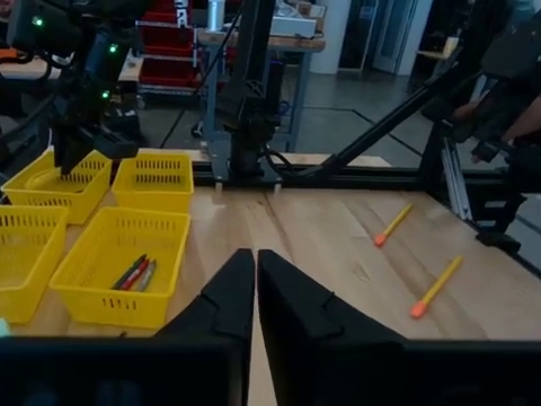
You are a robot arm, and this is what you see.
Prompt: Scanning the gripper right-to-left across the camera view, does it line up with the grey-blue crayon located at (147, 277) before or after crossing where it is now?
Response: after

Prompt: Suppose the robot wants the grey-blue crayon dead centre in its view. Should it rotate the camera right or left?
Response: left

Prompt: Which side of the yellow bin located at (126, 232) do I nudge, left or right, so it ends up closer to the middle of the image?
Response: left

